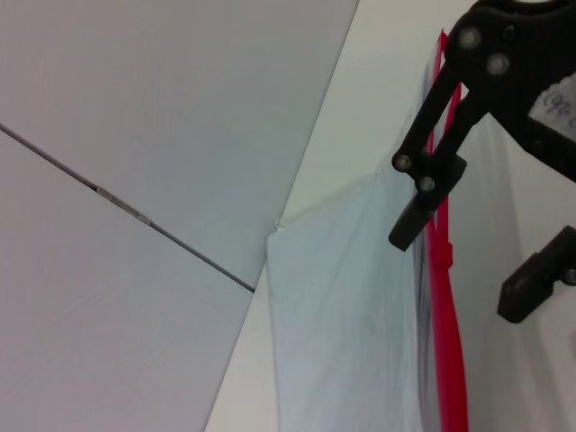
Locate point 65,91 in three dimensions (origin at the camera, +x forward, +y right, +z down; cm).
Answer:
(33.2, -13.0, -7.6)

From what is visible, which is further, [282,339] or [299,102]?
[299,102]

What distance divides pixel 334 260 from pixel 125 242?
154mm

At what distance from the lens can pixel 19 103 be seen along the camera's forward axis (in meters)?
0.313

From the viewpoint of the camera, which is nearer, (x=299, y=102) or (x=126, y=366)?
(x=126, y=366)

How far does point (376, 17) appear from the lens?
549 millimetres

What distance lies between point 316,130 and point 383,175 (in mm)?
110

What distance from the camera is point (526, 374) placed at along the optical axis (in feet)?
0.945

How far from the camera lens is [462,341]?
0.319 metres

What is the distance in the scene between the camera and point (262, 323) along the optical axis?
43.2cm

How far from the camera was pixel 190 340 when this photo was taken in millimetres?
406

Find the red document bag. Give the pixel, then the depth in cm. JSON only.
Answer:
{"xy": [346, 307], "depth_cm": 38.6}

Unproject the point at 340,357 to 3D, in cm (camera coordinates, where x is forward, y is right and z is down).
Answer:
(36.7, 3.9, 9.3)

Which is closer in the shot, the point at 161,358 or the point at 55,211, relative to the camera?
the point at 55,211

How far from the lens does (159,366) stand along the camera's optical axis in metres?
0.386

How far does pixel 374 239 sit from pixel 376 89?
6.30 inches

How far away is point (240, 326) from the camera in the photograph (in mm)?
445

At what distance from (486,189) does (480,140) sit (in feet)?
0.142
